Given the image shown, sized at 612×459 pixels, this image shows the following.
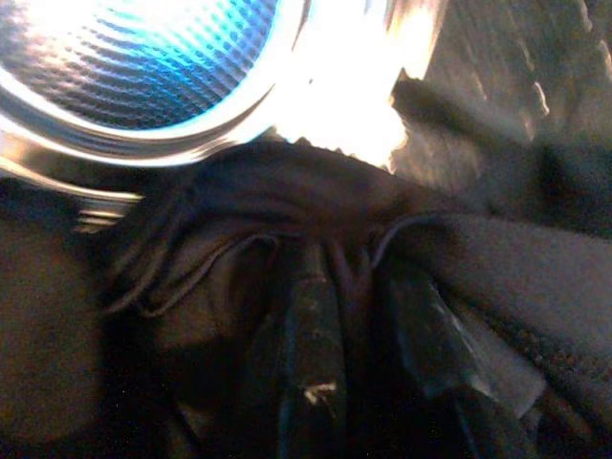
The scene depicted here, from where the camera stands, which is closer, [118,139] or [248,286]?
[248,286]

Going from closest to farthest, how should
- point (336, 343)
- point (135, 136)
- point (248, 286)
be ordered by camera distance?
point (336, 343), point (248, 286), point (135, 136)

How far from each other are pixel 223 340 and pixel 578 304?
76 mm

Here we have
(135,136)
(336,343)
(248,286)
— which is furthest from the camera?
(135,136)

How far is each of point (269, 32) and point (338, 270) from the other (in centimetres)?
43.3

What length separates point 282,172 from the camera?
11.3 cm

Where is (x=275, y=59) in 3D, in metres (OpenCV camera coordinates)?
(-0.038, -0.194, 0.445)

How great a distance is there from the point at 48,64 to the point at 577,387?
1.444 ft

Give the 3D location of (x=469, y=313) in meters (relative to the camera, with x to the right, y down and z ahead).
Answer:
(0.031, 0.017, 0.076)

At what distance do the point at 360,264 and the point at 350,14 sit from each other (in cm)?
44.4

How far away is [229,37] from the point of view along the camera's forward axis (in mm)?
430

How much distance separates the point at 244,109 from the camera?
425mm

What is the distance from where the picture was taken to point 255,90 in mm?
444

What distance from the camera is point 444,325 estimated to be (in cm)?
6.3

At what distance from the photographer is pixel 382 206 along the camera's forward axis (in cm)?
10.4

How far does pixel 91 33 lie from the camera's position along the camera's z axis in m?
0.37

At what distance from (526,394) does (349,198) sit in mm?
62

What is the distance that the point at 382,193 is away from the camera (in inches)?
4.19

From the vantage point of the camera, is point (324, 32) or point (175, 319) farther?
point (324, 32)

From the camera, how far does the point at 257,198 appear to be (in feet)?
0.36

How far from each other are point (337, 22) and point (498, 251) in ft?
1.44

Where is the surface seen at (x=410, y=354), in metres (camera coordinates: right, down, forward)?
(0.016, 0.019, 0.060)
